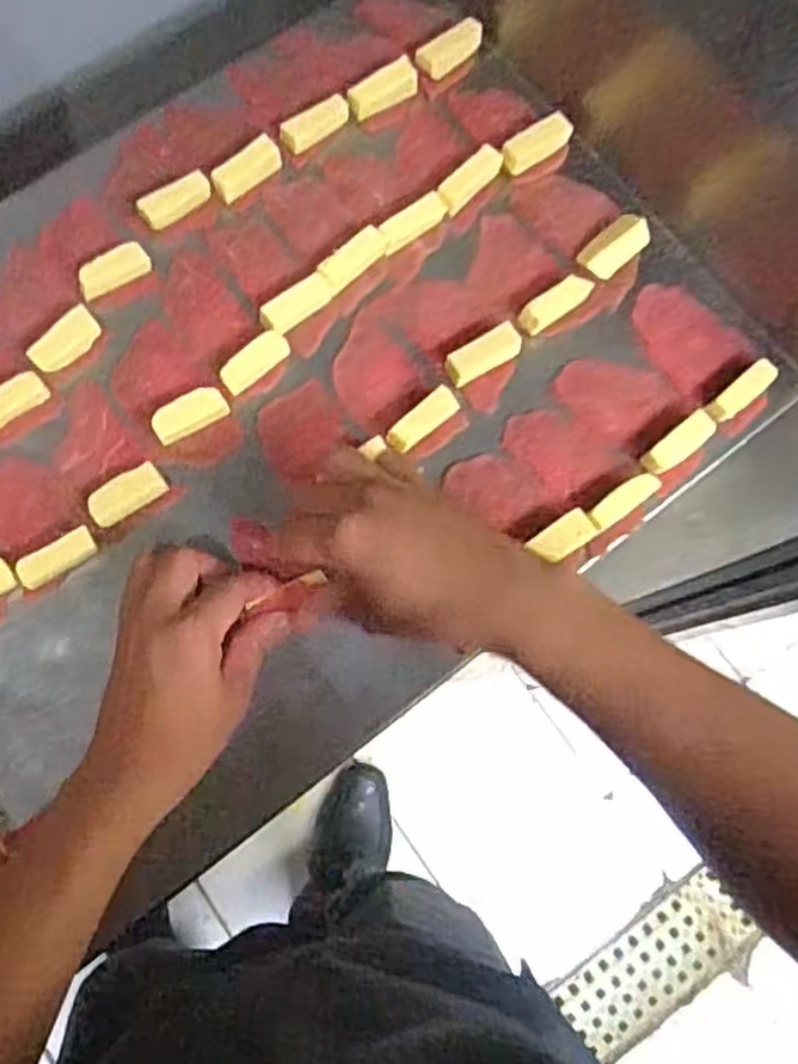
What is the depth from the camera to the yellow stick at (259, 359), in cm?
52.3
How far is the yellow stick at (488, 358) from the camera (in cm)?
52.7
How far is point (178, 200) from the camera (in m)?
0.541
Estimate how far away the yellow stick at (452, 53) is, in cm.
58.1
